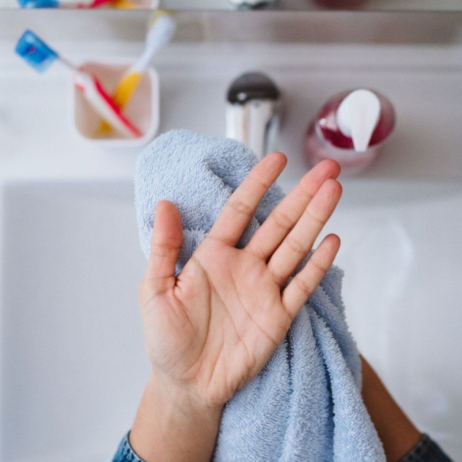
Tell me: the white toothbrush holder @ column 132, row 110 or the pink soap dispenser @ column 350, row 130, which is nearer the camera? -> pink soap dispenser
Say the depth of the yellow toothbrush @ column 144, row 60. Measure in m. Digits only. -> 0.637
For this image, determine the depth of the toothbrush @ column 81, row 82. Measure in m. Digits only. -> 0.622
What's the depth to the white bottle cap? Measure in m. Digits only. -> 0.561
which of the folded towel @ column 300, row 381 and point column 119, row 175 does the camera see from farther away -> point column 119, row 175
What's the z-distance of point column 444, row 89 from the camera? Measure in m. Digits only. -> 0.686
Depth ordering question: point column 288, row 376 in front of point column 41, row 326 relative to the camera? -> Yes.
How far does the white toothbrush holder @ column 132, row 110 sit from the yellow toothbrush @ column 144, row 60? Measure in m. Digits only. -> 0.052
